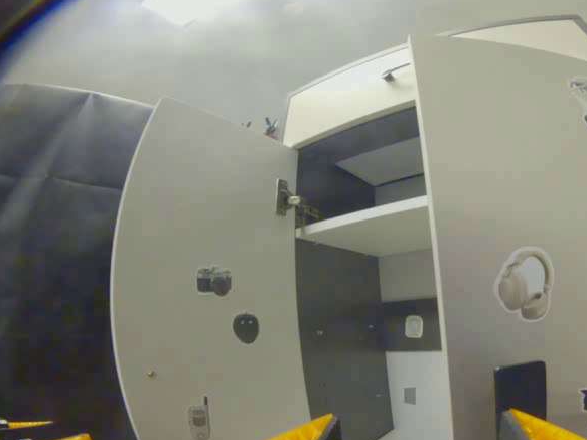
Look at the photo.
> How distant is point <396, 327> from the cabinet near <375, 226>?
Just about 0.298m.
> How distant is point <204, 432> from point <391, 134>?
Just about 0.500m.
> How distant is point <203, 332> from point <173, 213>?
Just about 0.142m.
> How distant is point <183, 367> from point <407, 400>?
Just about 0.493m.
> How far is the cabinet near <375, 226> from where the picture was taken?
Depth: 0.445m.
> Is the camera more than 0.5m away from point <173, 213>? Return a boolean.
False
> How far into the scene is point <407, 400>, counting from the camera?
0.531m or so.
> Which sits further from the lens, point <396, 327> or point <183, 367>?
My answer is point <396, 327>.
